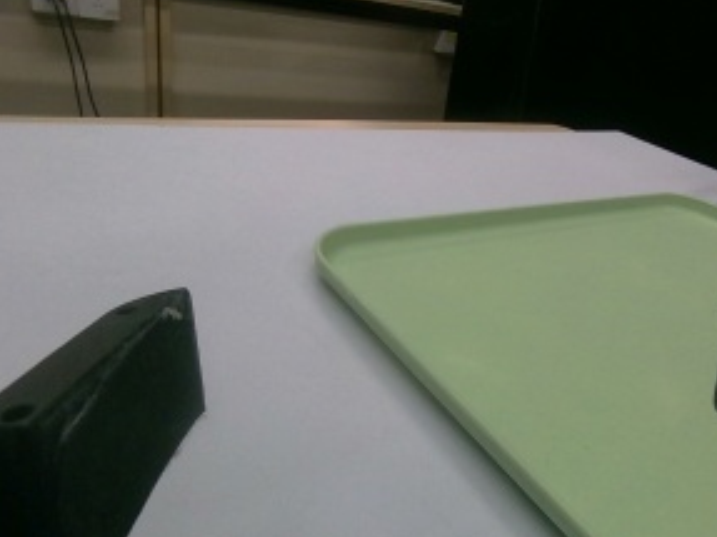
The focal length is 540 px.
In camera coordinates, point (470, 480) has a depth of 17 cm.
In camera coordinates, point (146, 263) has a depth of 26 cm.
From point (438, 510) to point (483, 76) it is 132 cm.
